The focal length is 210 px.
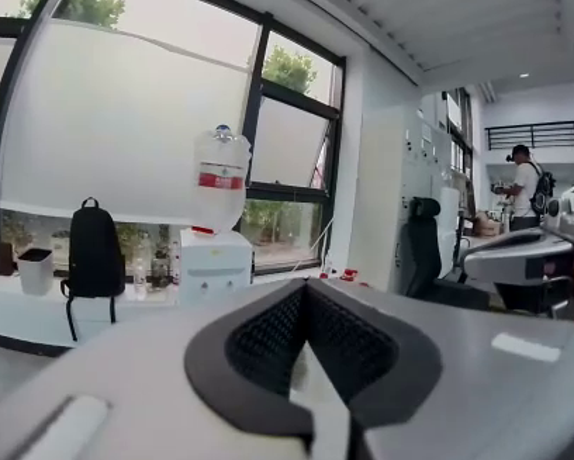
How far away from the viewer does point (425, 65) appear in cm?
191.2

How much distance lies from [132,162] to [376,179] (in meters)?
1.783

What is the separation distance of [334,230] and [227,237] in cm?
125.0

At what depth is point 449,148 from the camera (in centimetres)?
190.9

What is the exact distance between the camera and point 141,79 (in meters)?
1.042

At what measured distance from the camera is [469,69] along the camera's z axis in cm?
155.7

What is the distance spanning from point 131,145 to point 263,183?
972 millimetres

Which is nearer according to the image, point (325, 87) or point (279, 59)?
point (279, 59)

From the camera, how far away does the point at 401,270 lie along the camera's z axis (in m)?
1.551

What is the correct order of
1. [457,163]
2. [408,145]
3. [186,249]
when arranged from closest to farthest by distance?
[186,249]
[408,145]
[457,163]

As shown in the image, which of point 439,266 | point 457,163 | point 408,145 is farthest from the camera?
point 457,163

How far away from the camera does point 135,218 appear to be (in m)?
1.282

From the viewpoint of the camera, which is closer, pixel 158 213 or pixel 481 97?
pixel 158 213

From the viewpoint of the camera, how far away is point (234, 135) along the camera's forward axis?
0.864 m

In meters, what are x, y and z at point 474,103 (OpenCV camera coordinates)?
(6.690, -4.145, 4.917)

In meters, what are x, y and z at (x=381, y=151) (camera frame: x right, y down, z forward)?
(0.770, -0.617, 1.522)

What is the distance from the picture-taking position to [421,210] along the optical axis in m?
1.424

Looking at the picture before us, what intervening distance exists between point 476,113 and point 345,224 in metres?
7.789

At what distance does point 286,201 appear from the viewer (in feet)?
5.781

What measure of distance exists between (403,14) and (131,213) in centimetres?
291.2

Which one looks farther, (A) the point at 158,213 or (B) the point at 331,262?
(B) the point at 331,262

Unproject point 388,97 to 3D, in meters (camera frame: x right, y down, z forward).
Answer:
(1.125, -1.422, 1.860)

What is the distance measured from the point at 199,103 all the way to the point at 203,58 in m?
0.360
